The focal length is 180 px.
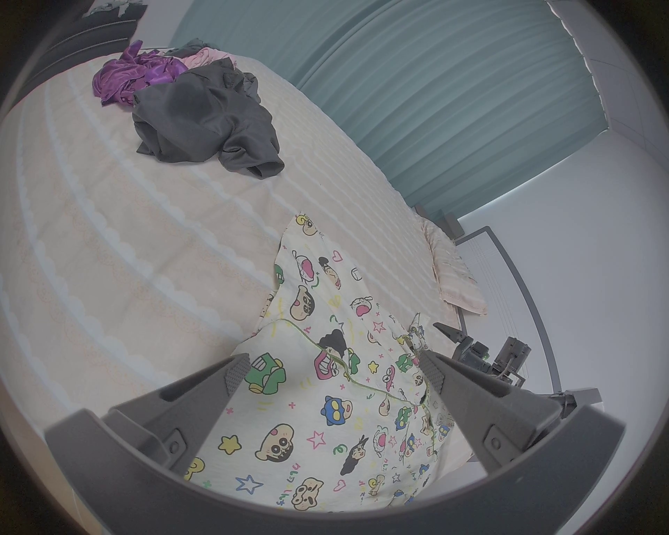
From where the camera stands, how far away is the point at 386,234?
0.601 meters

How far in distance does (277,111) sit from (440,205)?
5.082ft

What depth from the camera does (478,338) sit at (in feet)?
2.641

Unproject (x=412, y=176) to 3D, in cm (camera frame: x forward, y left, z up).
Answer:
(131.3, -64.9, 75.1)

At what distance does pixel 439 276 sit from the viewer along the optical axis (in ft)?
2.755

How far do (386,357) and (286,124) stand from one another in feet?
2.249

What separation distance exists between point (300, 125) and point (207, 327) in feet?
2.228

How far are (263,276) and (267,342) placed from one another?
0.291 feet

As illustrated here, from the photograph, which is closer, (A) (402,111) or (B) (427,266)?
(B) (427,266)

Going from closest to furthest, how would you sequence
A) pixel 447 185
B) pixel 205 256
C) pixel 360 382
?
pixel 205 256
pixel 360 382
pixel 447 185

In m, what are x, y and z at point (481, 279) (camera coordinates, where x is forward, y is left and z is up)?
(0.979, -0.974, -0.079)

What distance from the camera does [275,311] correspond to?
0.670ft

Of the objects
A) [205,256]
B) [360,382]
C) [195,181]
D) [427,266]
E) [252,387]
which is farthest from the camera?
[427,266]

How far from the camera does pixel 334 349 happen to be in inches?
9.30

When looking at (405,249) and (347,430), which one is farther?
(405,249)

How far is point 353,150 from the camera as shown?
0.846 metres

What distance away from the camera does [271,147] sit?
0.274m

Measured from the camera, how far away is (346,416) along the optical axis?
0.208m

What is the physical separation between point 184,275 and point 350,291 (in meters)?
0.254

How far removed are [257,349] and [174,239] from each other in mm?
154

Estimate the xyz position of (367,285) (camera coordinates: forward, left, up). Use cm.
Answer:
(38.4, -7.3, -3.9)

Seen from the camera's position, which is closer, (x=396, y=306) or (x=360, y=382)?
(x=360, y=382)

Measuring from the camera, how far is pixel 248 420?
0.136 m
